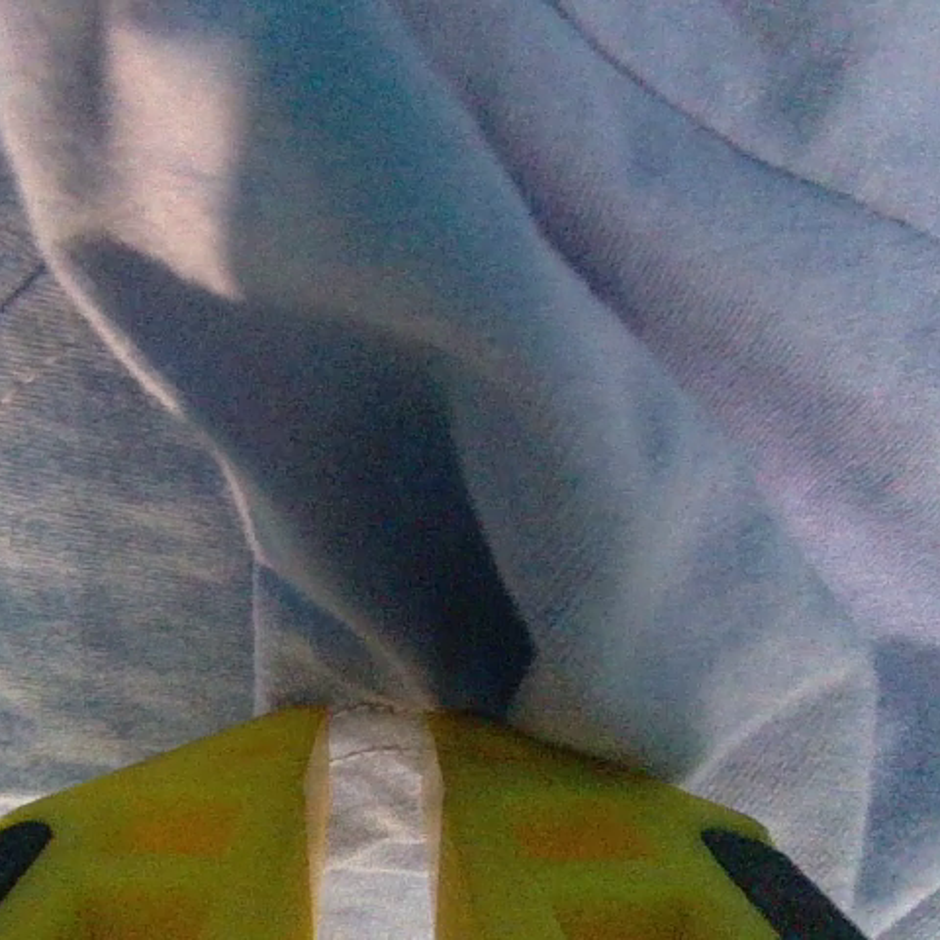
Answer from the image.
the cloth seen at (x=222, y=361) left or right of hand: left
